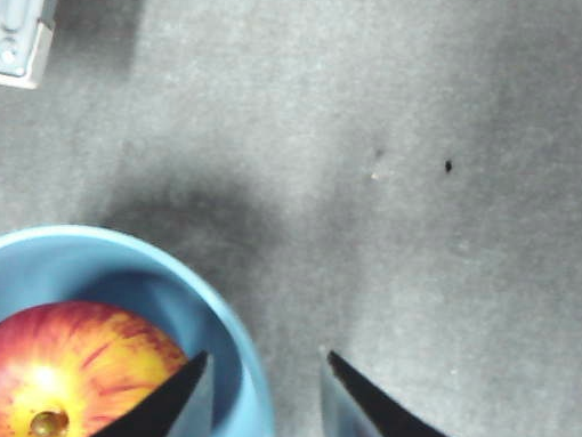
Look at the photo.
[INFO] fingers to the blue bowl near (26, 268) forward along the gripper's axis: 4.0 centimeters
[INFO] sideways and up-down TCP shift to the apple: 5.7 centimeters to the left, 0.5 centimeters down
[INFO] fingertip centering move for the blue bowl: 7.8 centimeters to the left, 1.1 centimeters up
